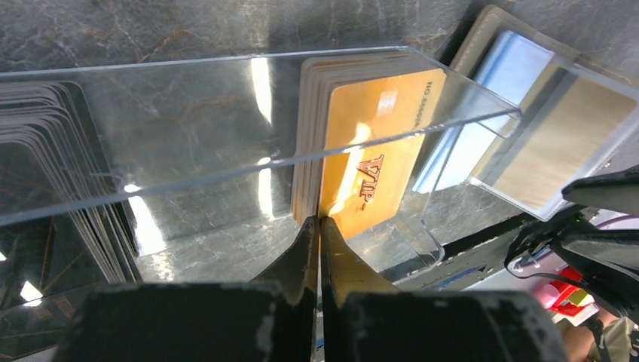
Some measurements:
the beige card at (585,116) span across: 3.6 centimetres.
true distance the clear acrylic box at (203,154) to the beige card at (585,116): 22.0 centimetres.
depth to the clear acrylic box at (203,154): 13.8 centimetres.
